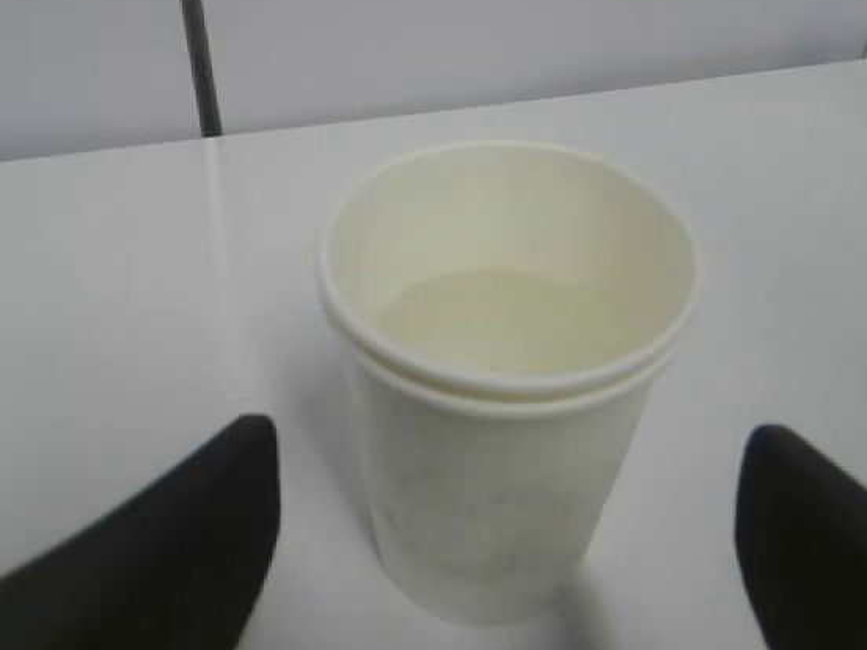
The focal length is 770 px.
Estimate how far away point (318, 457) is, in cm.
20.2
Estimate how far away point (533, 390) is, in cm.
11.2
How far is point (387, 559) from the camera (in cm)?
17.3
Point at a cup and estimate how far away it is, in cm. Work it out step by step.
Position in the image: (511, 281)
Edge pixels: (379, 553), (564, 149)
Size in pixels = sqrt((564 - 379)^2 + (553 - 149)^2) = 444 px
Actual size: about 9.9 cm
Distance from the camera = focal length * actual size / size in pixels = 770 * 9.9 / 444 = 17.2 cm
